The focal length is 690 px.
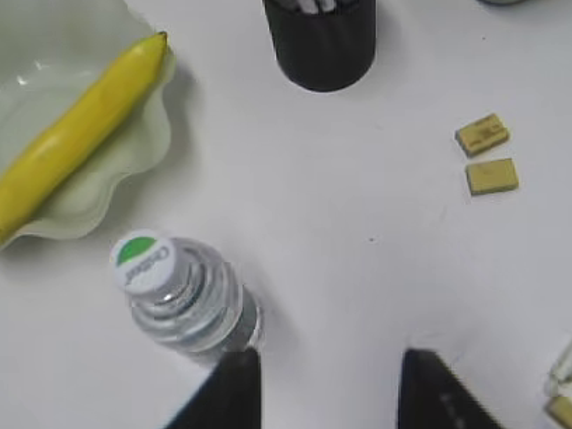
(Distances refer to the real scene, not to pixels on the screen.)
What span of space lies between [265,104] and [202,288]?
217 mm

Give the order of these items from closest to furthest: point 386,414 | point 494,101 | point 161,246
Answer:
point 161,246
point 386,414
point 494,101

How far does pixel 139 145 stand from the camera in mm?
495

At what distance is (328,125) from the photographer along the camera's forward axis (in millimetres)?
509

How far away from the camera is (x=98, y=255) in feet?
1.635

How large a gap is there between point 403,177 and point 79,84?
260 mm

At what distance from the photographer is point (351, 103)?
0.512 meters

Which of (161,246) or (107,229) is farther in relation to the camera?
(107,229)

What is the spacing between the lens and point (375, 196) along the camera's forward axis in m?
0.487

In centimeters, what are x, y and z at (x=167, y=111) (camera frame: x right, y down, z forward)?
(-9.0, -7.9, 52.9)

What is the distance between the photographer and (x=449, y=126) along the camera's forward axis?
0.497m

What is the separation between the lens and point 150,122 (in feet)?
1.616

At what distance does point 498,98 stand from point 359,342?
0.205 meters

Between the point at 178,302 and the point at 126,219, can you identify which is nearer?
the point at 178,302

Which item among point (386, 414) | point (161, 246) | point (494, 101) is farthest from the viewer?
point (494, 101)

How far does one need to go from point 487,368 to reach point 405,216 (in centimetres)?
11.4

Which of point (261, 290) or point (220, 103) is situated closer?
point (261, 290)

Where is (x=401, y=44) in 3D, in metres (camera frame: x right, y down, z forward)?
(0.088, -0.130, 0.523)

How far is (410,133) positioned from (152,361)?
24.1 cm

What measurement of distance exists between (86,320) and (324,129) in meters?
0.216

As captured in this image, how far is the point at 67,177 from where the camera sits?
504 millimetres

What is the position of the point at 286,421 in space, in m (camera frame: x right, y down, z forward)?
(0.001, 0.134, 0.447)

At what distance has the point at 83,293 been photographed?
491 millimetres
